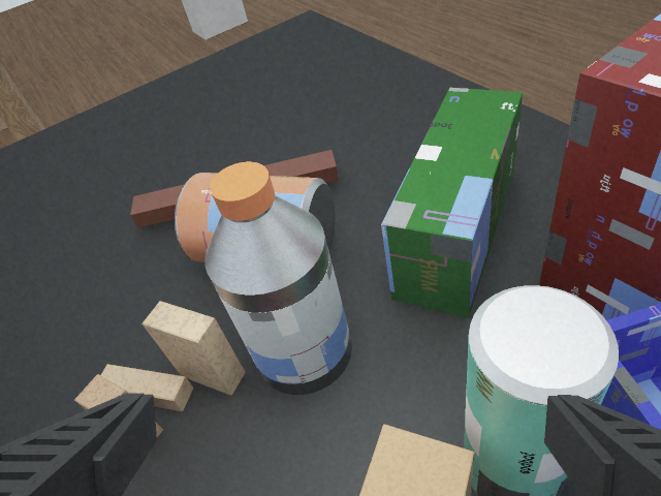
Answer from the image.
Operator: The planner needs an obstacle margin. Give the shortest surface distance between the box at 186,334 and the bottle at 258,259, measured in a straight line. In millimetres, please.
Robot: 9mm
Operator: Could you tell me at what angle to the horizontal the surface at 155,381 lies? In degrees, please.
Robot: 0 deg
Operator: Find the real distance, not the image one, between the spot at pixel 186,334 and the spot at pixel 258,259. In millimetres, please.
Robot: 82mm
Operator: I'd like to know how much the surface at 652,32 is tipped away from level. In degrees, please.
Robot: 0 deg
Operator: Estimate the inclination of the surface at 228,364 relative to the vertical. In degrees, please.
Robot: 0 deg
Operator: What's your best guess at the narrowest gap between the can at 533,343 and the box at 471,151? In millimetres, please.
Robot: 76mm
